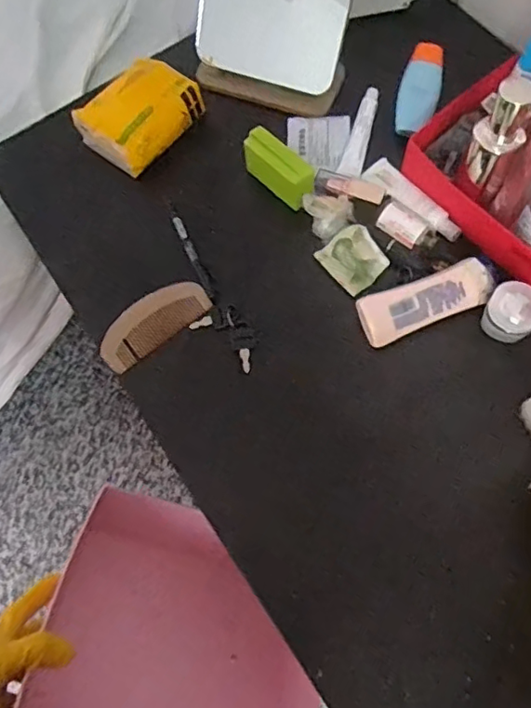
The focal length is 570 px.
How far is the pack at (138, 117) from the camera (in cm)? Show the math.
Endpoints: (95, 152), (180, 72)
Physical size ~ 13.3 cm
Size in pixels = sqrt((180 - 95)**2 + (152 - 72)**2) = 117 px
Depth = focal length * physical size / size in pixels = 570 * 13.3 / 117 = 64.8 cm
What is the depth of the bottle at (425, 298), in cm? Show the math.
Endpoints: (361, 327), (492, 274)
Physical size ~ 13.7 cm
Size in pixels = sqrt((492 - 361)**2 + (327 - 274)**2) = 141 px
Depth = focal length * physical size / size in pixels = 570 * 13.7 / 141 = 55.4 cm
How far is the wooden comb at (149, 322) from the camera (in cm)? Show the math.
Endpoints: (101, 357), (201, 287)
Physical size ~ 12.3 cm
Size in pixels = sqrt((201 - 101)**2 + (357 - 287)**2) = 122 px
Depth = focal length * physical size / size in pixels = 570 * 12.3 / 122 = 57.5 cm
